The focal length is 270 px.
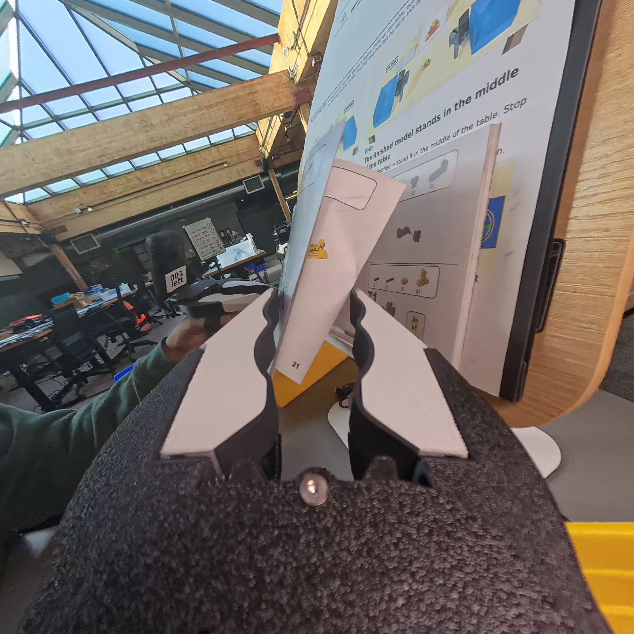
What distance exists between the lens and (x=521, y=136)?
0.114 meters

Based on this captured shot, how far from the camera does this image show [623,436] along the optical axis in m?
0.241

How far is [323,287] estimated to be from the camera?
0.135m

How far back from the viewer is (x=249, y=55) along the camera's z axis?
4.973 metres

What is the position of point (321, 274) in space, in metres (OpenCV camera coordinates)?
(0.002, -0.021, 0.133)

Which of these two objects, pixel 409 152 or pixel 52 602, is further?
pixel 409 152

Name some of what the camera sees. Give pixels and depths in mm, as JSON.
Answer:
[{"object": "loose page", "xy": [329, 274], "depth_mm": 133}, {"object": "booklet", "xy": [436, 247], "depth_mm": 152}, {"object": "printed board", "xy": [473, 86], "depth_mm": 133}]

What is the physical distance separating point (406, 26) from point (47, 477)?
2.137 ft

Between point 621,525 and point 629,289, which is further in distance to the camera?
point 621,525

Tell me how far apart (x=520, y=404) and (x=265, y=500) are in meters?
0.126

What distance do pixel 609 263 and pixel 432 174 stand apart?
9.5 cm

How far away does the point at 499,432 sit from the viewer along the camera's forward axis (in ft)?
0.218

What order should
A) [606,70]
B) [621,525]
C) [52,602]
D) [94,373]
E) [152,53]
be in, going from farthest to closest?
[152,53] → [94,373] → [621,525] → [606,70] → [52,602]

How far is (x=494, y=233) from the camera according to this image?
126 mm

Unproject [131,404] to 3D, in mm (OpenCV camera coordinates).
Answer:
(-277, 131, 398)

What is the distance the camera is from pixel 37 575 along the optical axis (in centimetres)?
32.5

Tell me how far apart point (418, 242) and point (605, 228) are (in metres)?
0.081

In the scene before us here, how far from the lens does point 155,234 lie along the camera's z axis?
13.34 inches
